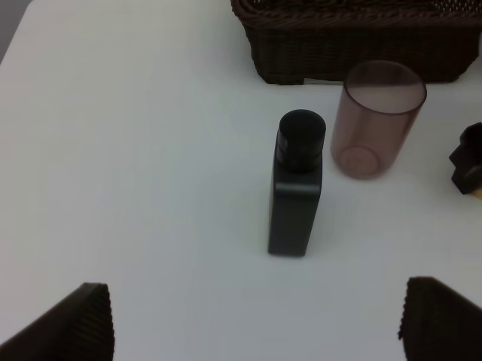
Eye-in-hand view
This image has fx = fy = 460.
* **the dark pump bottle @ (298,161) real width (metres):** 0.034
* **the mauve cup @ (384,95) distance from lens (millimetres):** 400
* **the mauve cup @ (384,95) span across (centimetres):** 6.2
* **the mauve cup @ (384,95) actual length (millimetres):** 107
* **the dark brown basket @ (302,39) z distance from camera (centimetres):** 44.5
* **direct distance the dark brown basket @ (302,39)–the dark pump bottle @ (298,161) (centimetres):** 18.8
